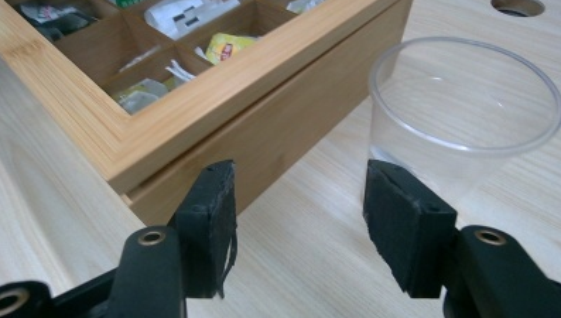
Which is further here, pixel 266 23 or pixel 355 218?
pixel 266 23

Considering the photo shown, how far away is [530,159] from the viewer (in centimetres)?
21.2

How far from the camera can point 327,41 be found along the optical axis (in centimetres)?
16.7

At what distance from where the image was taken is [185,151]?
0.446 ft

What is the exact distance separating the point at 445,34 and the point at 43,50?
1.094ft

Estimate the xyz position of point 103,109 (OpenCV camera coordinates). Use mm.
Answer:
(-77, -21, 131)

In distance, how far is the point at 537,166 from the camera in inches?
8.19

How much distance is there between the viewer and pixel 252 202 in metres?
0.205

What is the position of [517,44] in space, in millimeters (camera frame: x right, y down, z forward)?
(223, -108, 293)

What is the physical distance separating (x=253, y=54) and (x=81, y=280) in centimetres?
16.6

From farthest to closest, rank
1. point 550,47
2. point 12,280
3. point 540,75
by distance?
point 550,47 → point 12,280 → point 540,75

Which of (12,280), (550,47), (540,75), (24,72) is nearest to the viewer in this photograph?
(540,75)

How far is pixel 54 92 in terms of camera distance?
0.457ft

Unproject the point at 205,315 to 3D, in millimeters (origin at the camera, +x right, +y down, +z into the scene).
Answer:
(-41, 85, 165)

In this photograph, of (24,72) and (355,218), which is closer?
(24,72)

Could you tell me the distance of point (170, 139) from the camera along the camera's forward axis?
12.0 cm

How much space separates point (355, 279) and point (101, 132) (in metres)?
0.148

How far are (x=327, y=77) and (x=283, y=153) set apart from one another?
0.180 feet

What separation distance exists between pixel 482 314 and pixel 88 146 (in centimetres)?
13.2

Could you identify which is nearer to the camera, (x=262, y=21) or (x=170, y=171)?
(x=170, y=171)

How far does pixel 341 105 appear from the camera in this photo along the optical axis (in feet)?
0.749

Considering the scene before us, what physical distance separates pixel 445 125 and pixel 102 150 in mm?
156

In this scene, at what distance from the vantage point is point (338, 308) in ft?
0.538
